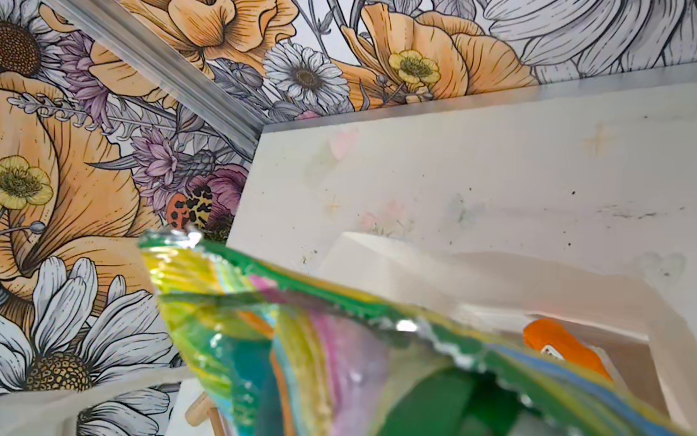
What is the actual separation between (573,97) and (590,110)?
0.025m

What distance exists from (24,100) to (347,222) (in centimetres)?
40.4

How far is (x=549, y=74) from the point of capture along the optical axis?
47.5cm

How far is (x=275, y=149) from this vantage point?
0.716 metres

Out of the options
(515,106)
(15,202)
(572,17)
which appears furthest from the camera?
(15,202)

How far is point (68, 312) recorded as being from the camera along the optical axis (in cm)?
58.8

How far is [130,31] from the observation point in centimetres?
64.1

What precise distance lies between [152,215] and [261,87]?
245 mm

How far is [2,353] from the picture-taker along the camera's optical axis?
534 mm

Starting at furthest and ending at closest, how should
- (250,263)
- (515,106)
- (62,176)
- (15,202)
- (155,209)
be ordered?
(155,209), (62,176), (15,202), (515,106), (250,263)

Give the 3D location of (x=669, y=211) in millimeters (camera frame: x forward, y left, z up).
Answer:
(344, -279, 5)

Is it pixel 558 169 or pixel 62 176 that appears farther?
pixel 62 176

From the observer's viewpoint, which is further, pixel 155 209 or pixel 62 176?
pixel 155 209

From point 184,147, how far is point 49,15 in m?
0.208

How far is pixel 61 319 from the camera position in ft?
1.906

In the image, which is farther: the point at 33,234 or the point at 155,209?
the point at 155,209

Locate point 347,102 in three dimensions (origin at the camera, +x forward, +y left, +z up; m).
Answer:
(0.655, -0.003, 0.153)

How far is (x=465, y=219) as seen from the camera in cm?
45.8

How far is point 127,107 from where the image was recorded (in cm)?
65.7

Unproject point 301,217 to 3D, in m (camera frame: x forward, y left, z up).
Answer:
(0.617, 0.064, -0.005)

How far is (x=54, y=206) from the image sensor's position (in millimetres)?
582

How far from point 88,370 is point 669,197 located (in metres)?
0.719

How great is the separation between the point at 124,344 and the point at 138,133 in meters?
0.287
